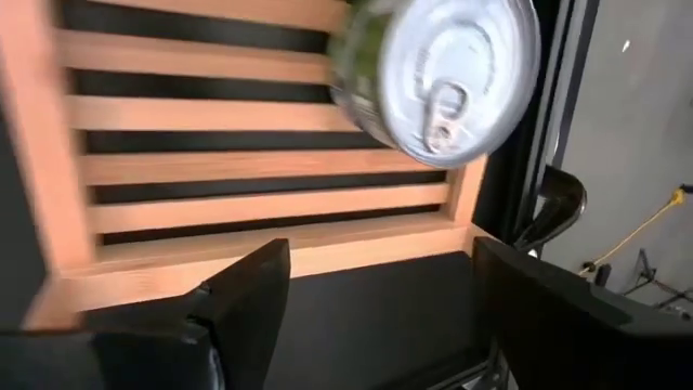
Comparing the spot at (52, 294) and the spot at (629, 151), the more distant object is the spot at (629, 151).
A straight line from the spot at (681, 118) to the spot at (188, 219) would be 2.521 metres long.
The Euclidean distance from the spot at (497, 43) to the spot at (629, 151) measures 2.130 metres.
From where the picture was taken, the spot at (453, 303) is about 0.329 metres away.
